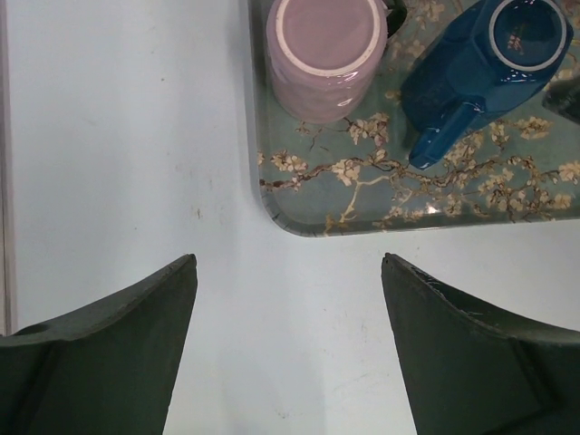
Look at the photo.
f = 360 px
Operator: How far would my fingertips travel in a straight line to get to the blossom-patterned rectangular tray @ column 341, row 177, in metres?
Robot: About 0.189 m
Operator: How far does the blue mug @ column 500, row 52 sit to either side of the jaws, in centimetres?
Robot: Right: 12.8 cm
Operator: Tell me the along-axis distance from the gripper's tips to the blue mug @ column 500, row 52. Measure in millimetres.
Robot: About 132 mm
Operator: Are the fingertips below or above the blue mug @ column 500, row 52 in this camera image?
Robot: Below
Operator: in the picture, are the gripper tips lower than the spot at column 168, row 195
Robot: Yes
